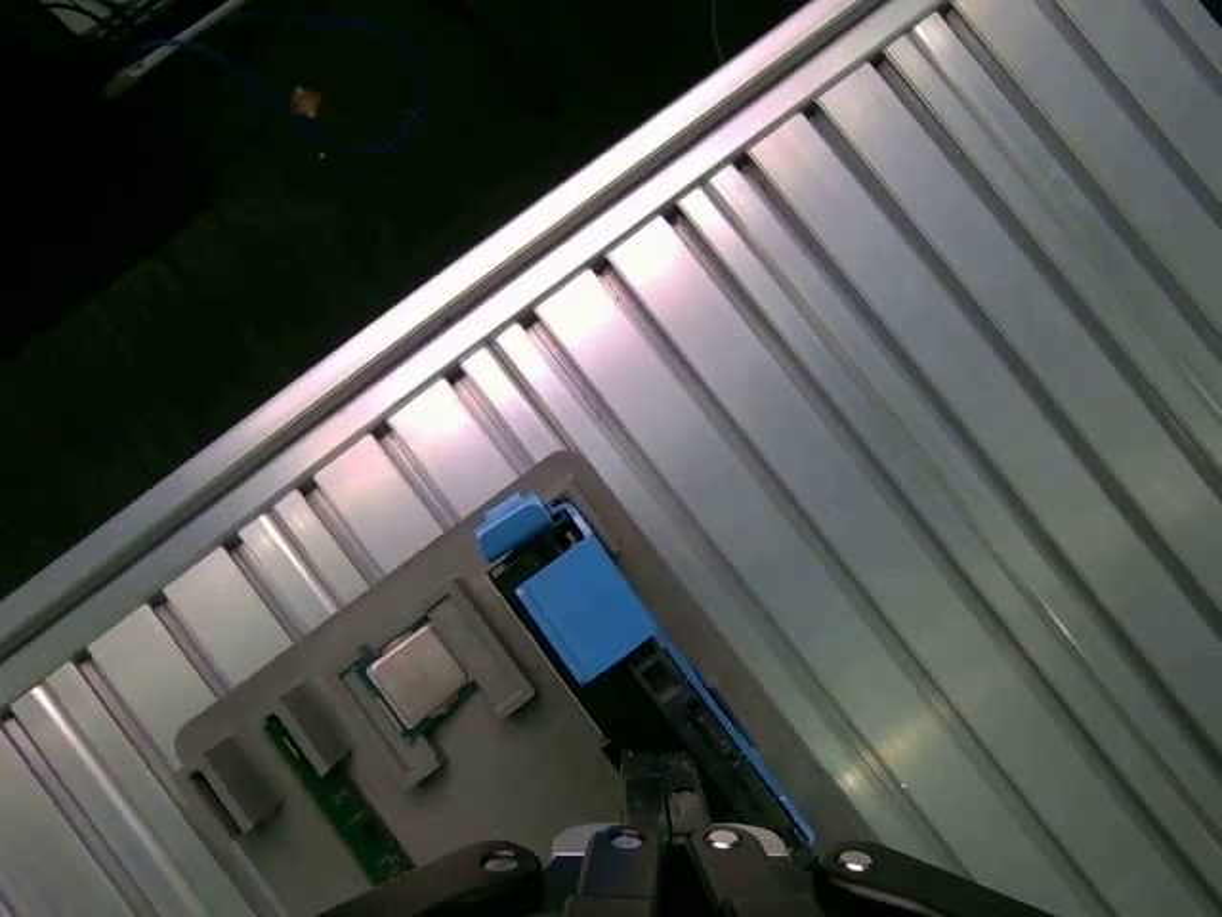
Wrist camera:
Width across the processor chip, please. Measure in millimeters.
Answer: Around 31 millimeters.
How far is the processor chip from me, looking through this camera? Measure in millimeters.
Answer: Around 301 millimeters.
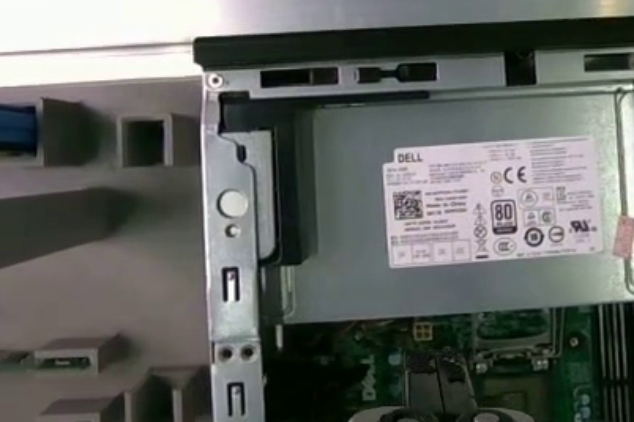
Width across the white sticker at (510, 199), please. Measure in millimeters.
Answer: Around 41 millimeters.
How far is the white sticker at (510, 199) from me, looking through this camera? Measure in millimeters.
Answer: Around 222 millimeters.
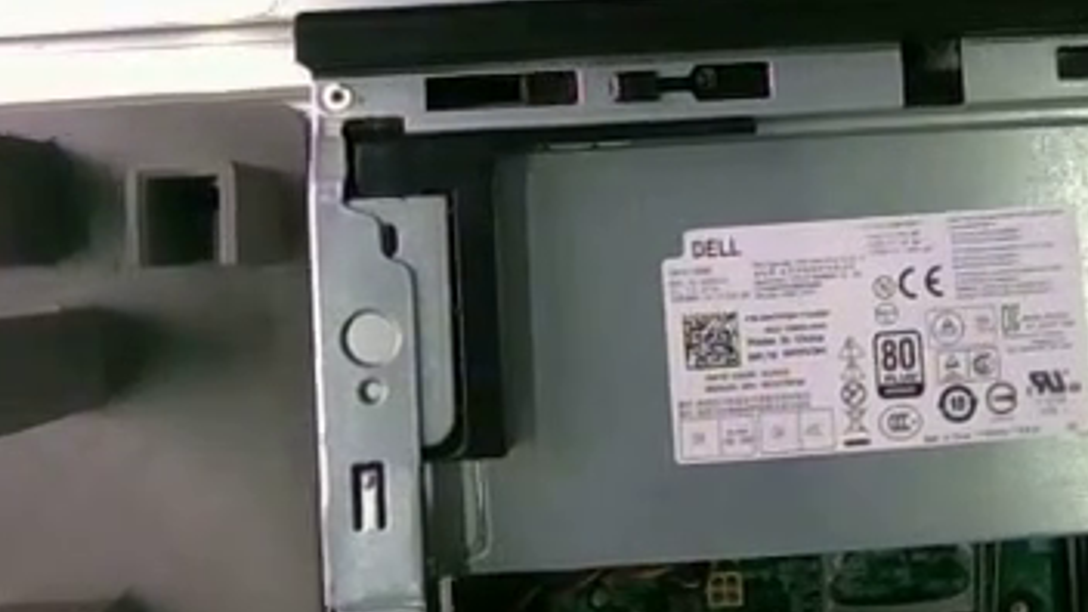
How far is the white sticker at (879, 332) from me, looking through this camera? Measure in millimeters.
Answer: Around 223 millimeters.
